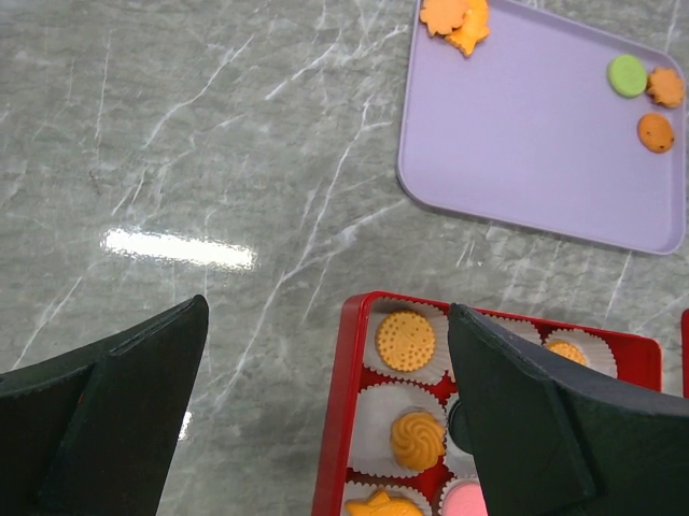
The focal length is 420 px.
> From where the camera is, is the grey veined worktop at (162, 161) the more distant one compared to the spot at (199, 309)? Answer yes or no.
Yes
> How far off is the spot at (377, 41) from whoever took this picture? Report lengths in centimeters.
37.7cm
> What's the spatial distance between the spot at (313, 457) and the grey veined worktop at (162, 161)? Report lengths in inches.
10.0in
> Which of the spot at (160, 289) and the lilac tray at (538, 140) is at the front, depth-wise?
The spot at (160, 289)
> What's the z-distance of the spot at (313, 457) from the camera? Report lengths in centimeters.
31.8cm
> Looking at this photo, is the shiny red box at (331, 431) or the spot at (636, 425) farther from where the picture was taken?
The shiny red box at (331, 431)
